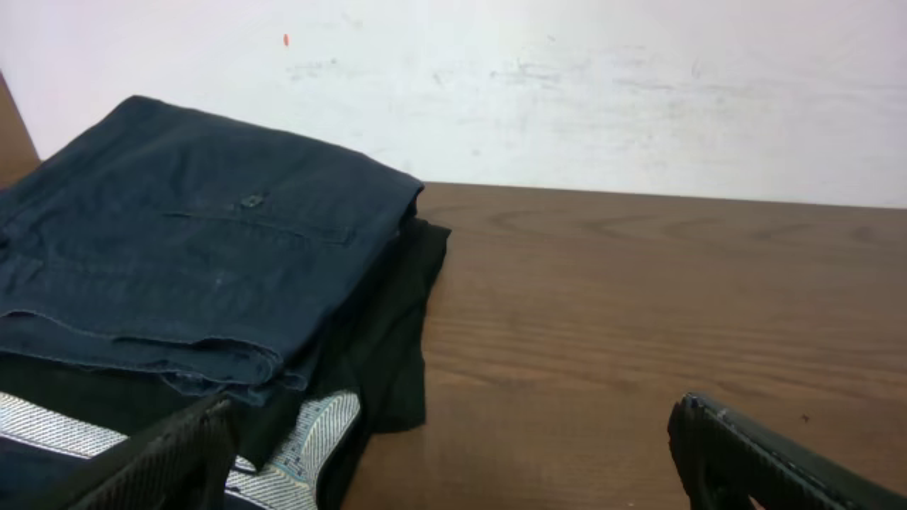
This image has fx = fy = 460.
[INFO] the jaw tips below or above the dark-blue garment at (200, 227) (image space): below
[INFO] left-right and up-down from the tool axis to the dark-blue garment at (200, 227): 152 mm left, then 32 mm down
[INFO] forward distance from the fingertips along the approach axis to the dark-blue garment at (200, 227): 181 mm
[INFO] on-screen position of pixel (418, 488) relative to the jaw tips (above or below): below
